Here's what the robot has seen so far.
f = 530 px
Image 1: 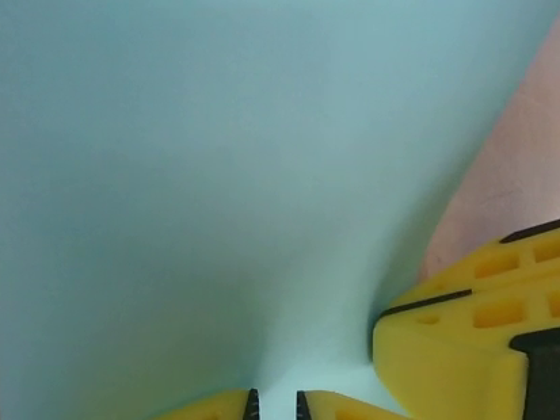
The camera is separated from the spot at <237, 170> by 0.089 m.
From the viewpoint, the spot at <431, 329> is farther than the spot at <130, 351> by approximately 0.022 m.
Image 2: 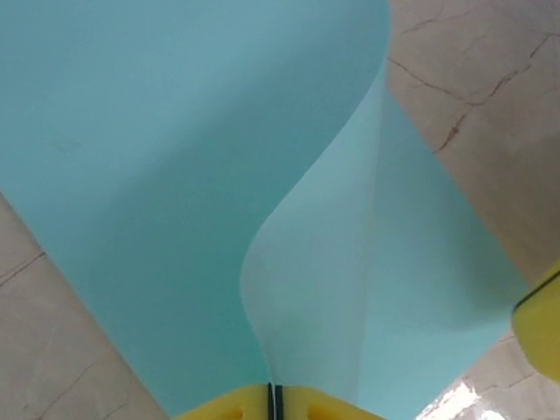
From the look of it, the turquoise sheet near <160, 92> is 0.130 m from the camera.
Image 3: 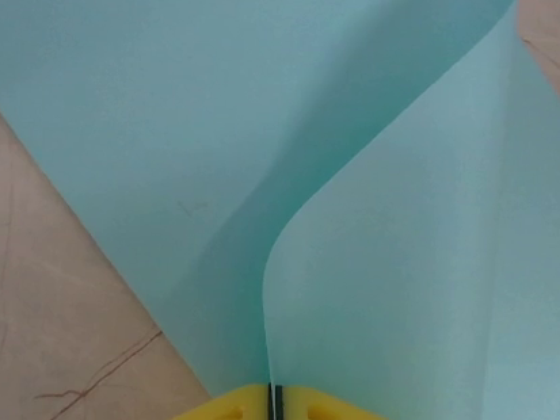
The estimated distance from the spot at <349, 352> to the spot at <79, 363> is 0.049 m.
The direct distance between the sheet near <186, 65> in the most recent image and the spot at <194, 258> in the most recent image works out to 0.036 m.
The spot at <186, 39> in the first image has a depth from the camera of 0.081 m.
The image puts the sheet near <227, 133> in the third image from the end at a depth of 0.087 m.
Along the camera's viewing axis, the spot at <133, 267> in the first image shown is 0.081 m out.
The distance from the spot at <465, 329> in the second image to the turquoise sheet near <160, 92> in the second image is 0.100 m.
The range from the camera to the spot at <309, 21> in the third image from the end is 0.095 m.
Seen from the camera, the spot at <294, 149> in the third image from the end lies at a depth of 0.097 m.
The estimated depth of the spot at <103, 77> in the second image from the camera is 0.127 m.
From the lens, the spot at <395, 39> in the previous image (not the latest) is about 0.147 m away.
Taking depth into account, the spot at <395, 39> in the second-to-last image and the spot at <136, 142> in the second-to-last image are 0.075 m apart.
